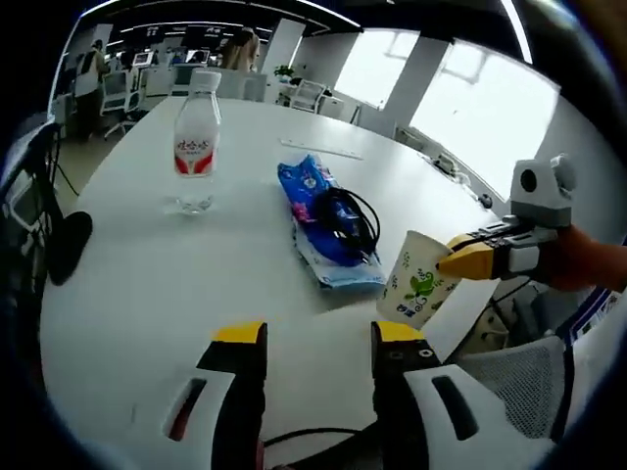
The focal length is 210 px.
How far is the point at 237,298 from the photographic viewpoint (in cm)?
18.3

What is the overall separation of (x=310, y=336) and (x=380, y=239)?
0.710ft

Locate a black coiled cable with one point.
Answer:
(350, 213)

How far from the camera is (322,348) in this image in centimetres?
17.6

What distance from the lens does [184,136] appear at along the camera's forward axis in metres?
0.159

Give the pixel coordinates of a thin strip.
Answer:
[317,149]

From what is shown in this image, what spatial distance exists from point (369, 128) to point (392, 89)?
6.626 feet

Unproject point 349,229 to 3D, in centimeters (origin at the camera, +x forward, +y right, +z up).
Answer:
(26.6, 3.8, 0.5)

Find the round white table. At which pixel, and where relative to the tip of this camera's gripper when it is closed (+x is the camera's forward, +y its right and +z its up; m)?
(176,295), offset (0.032, -0.133, -0.008)

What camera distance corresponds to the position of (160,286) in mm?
153

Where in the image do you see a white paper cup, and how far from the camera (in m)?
[416,292], 0.159 m

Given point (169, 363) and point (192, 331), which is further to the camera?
point (192, 331)

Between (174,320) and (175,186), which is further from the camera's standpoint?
(175,186)

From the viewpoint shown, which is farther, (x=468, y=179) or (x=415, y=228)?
(x=468, y=179)

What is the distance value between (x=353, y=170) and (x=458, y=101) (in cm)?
269.0

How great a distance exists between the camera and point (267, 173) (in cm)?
36.8

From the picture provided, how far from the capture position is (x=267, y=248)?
24.3 centimetres

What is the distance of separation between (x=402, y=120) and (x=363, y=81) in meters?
1.410

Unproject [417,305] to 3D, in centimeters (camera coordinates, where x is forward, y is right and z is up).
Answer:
(16.0, 8.6, -6.4)

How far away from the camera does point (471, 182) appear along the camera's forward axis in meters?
1.931

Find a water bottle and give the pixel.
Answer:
(196, 142)

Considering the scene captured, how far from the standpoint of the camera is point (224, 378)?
54mm

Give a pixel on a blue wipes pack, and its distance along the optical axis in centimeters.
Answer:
(317, 220), 26.9 centimeters
